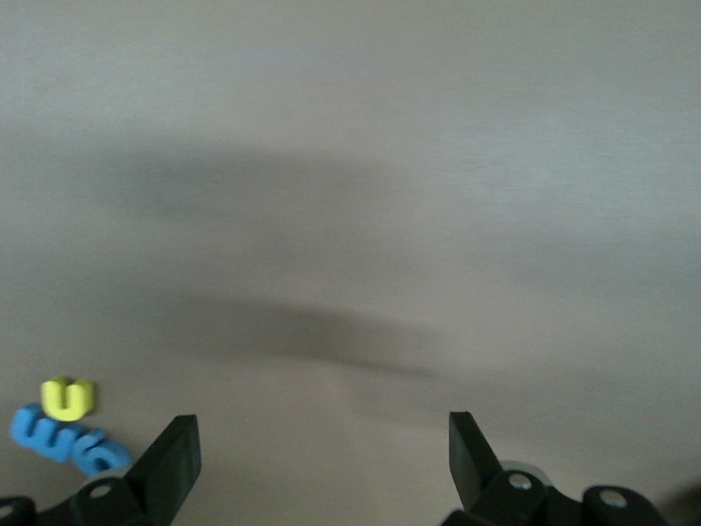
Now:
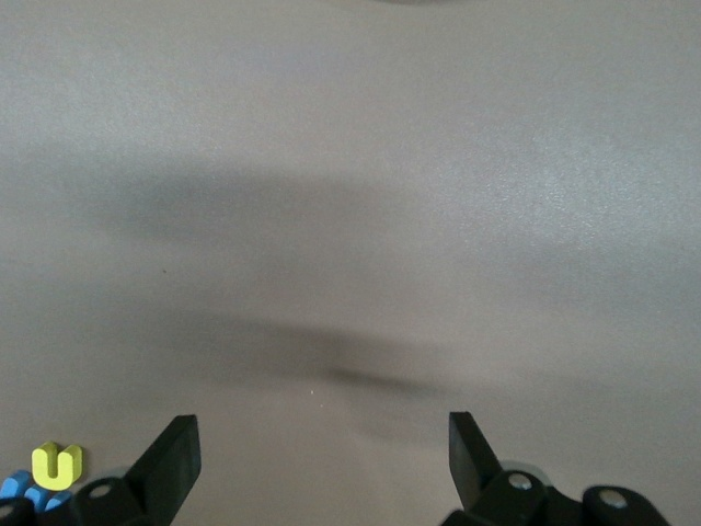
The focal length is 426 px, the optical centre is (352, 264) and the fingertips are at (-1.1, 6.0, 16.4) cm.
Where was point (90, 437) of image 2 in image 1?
[100, 373]
